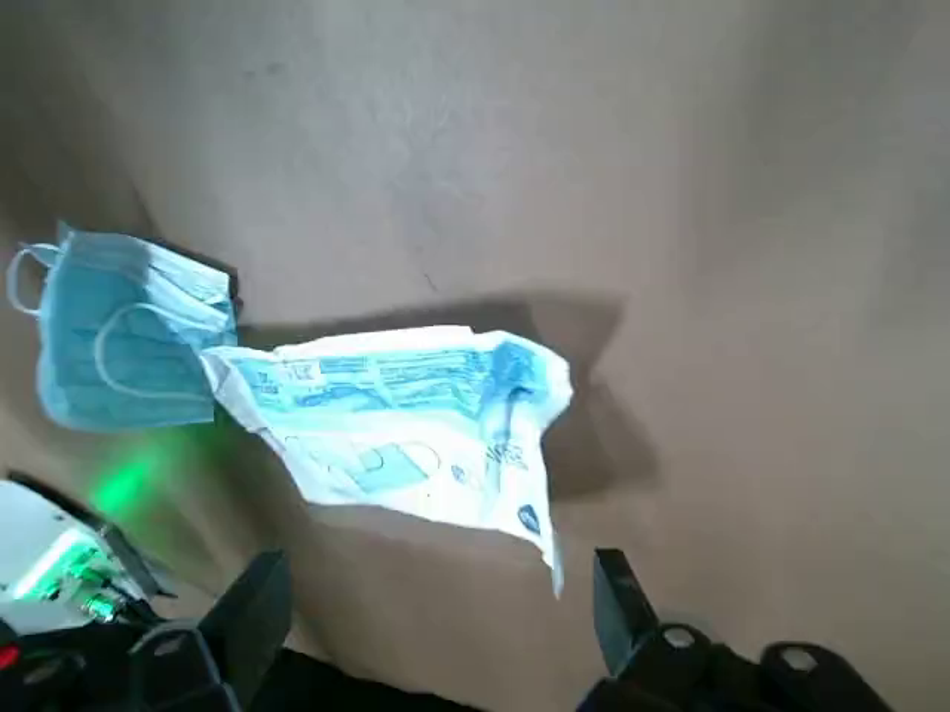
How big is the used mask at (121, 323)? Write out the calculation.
Actual size ≈ 10.6 cm
Opposite edges: (121, 235), (121, 429)
Size in the image = 429 − 235 = 194 px
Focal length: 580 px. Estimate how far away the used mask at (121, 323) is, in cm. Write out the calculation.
Distance = focal length × actual size ÷ size in the image = 580 × 10.6 ÷ 194 = 31.7 cm
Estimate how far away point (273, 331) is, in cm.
31.7
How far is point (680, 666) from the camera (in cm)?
9.1
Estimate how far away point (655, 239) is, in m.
0.21
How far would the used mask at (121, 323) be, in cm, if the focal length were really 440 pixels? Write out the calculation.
Distance = focal length × actual size ÷ size in the image = 440 × 10.6 ÷ 194 = 24.0 cm
